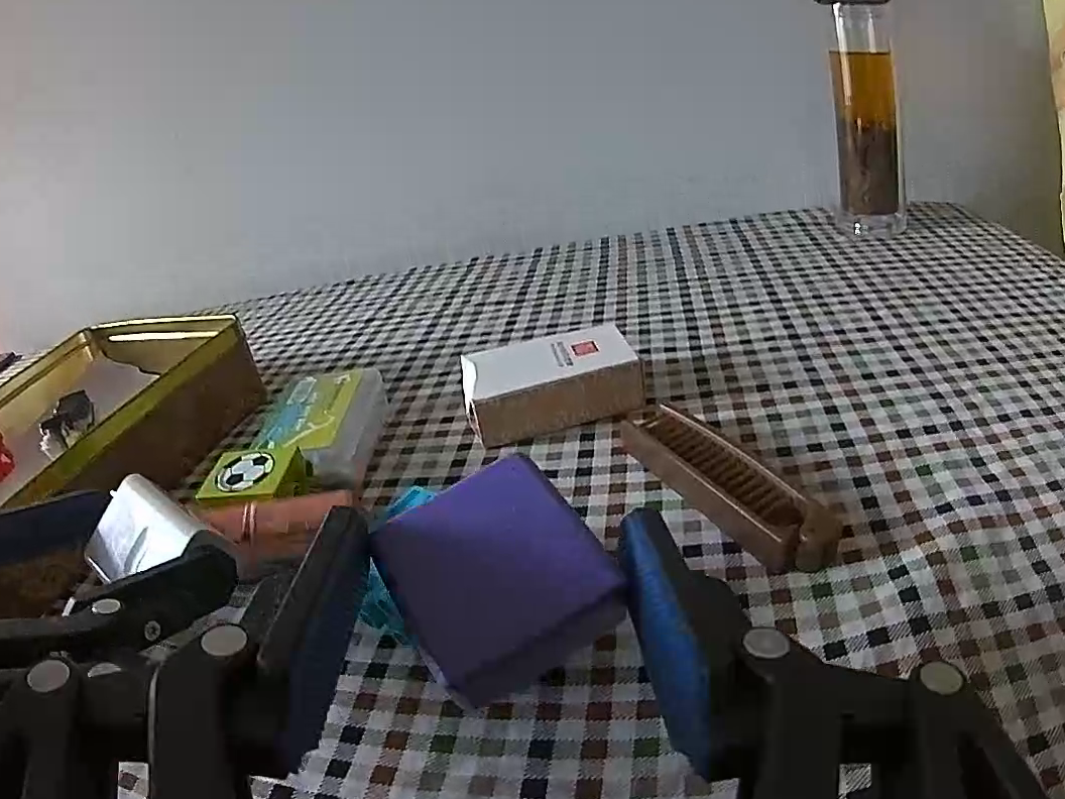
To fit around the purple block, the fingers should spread 37 millimeters.
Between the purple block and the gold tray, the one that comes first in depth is the purple block.
